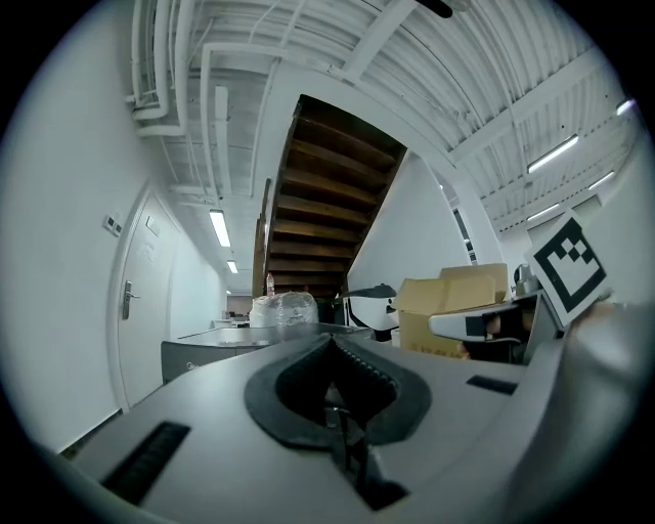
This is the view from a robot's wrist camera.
Between the surface at (462, 303) and the surface at (281, 166), the nearer to the camera turns out to be the surface at (462, 303).
Relative to the camera, the surface at (318, 131) sits at a depth of 1.2 m.
Measured point to point, the surface at (330, 294) and the surface at (318, 131) are 2.3 m apart.
Taking depth into account, the surface at (462, 303) and the surface at (221, 147) are 2.1 m apart.
Depth comparison of the surface at (430, 259) and the surface at (330, 294): the farther is the surface at (330, 294).
The 3D distance between the surface at (419, 232) and the surface at (281, 166) comes to 1.5 m.
The surface at (221, 147) is at a depth of 1.1 m.
